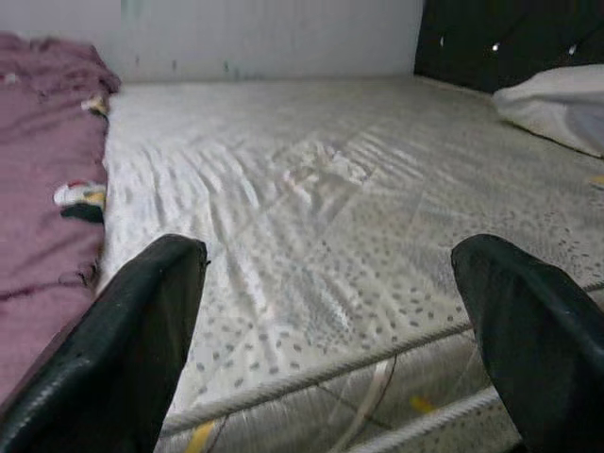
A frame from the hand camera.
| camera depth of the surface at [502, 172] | 69.8 centimetres. |
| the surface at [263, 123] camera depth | 92.7 centimetres. |
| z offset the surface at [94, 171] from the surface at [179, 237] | 50.9 centimetres. |
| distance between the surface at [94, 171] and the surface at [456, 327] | 56.1 centimetres. |
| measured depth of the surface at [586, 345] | 6.1 centimetres. |
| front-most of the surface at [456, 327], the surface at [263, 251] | The surface at [456, 327]. |
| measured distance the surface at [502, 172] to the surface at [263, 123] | 53.4 centimetres. |
